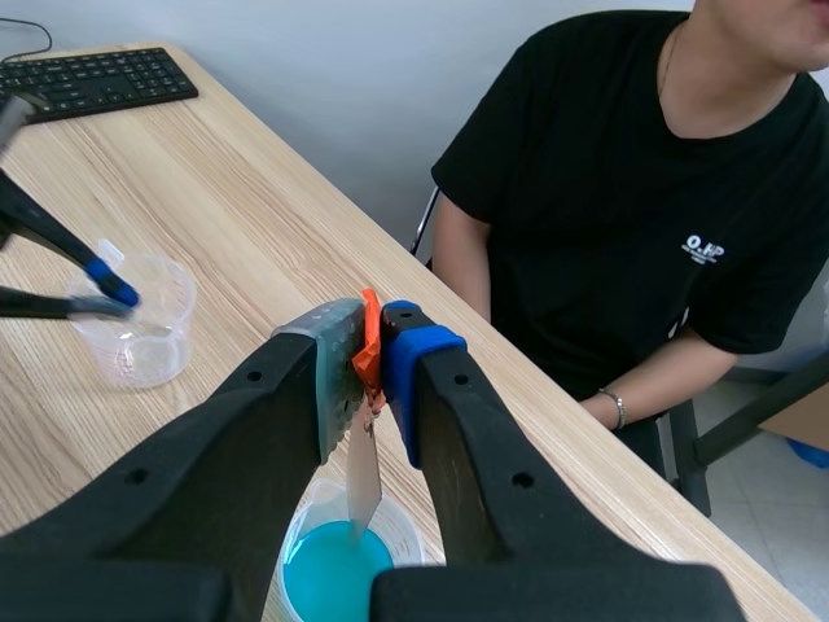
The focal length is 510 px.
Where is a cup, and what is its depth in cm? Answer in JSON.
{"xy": [143, 350], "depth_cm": 38.5}
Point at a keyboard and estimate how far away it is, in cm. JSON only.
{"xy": [84, 84], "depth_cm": 65.7}
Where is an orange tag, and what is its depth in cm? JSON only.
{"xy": [367, 362], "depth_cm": 11.8}
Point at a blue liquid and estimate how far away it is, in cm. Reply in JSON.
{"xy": [329, 573], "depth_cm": 37.2}
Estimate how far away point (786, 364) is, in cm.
161.7
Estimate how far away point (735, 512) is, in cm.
142.6
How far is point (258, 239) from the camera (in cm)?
58.5
